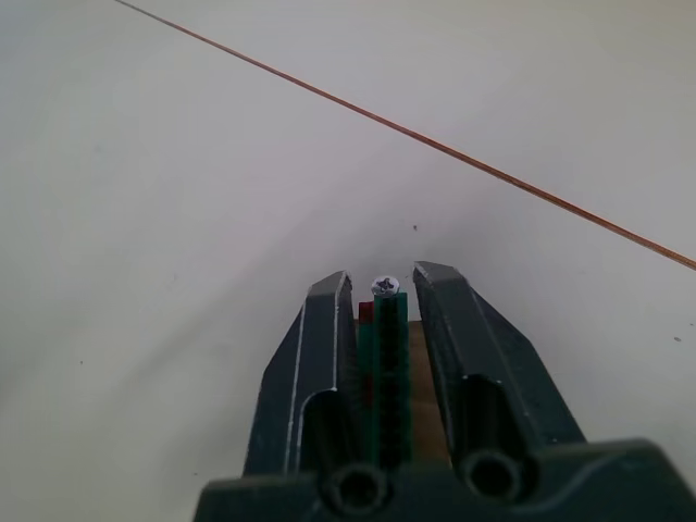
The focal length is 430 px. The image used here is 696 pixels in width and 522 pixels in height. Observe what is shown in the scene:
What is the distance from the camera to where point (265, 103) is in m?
0.185

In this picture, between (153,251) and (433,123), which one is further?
(433,123)

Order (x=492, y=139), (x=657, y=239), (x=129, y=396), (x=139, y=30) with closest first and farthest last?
(x=129, y=396), (x=657, y=239), (x=492, y=139), (x=139, y=30)

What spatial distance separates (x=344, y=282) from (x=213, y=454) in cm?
5.3

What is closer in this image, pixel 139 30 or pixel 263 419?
pixel 263 419

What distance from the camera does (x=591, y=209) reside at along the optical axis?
14.6cm

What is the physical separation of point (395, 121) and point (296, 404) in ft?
0.461

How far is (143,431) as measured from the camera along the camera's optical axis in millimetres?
106

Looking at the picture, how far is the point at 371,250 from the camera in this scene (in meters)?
0.137

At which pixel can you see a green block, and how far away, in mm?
[382, 359], 95 mm

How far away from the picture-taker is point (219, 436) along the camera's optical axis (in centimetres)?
10.5

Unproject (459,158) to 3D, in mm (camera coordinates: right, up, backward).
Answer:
(42, 38, -162)

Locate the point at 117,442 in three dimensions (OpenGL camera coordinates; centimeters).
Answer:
(-5.7, -4.6, -10.4)

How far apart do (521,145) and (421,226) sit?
0.196ft

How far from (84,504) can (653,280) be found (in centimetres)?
16.6

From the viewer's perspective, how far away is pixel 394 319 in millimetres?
99

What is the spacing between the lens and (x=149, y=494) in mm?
98

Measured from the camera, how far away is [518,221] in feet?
0.468
